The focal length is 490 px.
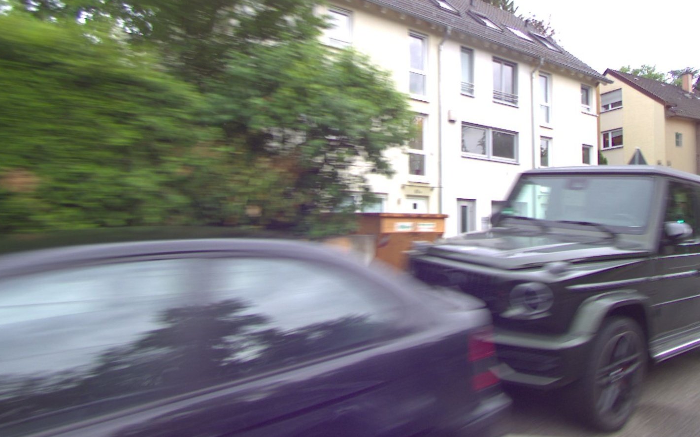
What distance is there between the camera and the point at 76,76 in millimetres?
5345

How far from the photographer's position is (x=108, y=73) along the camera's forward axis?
5.51 meters

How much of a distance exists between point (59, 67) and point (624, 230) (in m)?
5.69

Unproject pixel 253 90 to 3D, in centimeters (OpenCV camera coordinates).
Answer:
(-138, -179, 716)

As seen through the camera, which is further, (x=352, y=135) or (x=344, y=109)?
(x=352, y=135)

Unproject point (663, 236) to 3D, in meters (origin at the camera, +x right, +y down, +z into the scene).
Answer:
(2.51, 0.14, 3.76)

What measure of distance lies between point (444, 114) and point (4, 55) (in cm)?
1436

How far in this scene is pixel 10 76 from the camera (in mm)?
5017

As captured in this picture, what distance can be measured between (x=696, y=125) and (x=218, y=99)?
3314 cm

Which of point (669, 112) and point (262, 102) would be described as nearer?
point (262, 102)

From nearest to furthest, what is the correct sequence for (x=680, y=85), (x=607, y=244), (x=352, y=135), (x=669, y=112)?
(x=607, y=244) < (x=352, y=135) < (x=669, y=112) < (x=680, y=85)

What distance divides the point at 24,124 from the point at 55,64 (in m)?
0.68

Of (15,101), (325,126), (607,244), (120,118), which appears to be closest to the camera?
(607,244)

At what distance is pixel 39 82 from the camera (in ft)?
16.8

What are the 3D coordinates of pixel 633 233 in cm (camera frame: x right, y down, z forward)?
(235, 12, 390)

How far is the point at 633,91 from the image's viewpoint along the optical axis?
30.7 m

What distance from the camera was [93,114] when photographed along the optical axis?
540 cm

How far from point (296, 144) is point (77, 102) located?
3.13 metres

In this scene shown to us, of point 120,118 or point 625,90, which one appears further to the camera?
point 625,90

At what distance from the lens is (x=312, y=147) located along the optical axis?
732 cm

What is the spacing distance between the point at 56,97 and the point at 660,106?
3307 centimetres

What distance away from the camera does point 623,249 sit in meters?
3.58

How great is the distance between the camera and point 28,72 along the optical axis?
5.11m
